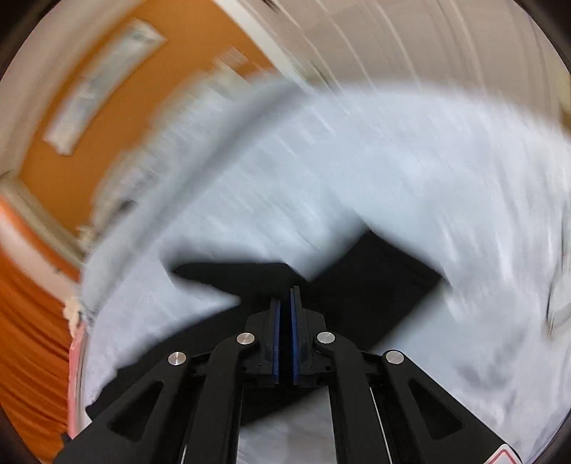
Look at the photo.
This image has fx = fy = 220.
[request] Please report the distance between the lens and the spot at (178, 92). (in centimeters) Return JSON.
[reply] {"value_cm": 140.3}
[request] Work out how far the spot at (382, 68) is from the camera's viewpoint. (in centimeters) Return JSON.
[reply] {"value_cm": 93.2}
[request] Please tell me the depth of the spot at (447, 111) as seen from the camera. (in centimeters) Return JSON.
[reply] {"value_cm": 24.7}
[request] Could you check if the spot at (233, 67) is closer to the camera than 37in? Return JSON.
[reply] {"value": false}
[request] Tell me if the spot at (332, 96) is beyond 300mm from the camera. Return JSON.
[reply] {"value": true}
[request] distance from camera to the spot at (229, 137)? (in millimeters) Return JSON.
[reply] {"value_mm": 742}
